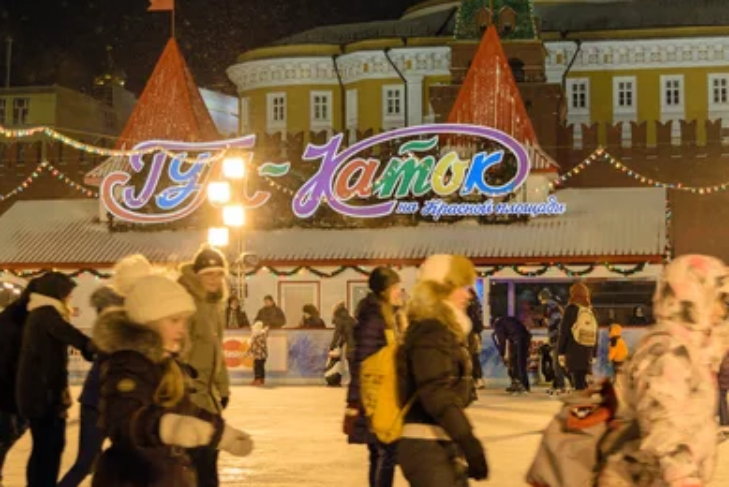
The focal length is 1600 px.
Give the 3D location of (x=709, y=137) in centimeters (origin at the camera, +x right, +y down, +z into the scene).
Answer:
(918, -282, 4231)

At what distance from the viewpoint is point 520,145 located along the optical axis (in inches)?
1441

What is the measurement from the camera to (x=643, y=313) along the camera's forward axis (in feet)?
110

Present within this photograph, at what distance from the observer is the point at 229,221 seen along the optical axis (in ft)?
98.3

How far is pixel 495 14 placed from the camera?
46259mm

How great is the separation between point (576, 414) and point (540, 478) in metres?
0.25

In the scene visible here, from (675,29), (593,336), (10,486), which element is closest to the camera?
(10,486)

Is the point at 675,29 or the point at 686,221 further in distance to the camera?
the point at 675,29

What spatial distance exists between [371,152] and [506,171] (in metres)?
6.93

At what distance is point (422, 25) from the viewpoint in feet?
192

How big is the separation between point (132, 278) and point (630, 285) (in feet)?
105

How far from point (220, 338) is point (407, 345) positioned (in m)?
3.01

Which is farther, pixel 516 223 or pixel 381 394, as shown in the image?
pixel 516 223

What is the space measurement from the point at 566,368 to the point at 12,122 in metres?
48.7

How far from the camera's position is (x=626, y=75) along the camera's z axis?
5475 centimetres

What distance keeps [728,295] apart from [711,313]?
159mm

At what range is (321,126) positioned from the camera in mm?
58158

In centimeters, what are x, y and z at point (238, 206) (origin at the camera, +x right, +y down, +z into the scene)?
(-238, -69, 3030)

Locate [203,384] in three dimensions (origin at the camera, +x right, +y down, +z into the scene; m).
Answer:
(-0.89, 0.79, 8.90)

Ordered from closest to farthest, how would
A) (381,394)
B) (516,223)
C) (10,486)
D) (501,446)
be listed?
(381,394)
(10,486)
(501,446)
(516,223)

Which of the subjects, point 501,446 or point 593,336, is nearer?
point 501,446

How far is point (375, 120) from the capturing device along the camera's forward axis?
56707 millimetres

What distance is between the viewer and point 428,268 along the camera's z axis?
664cm
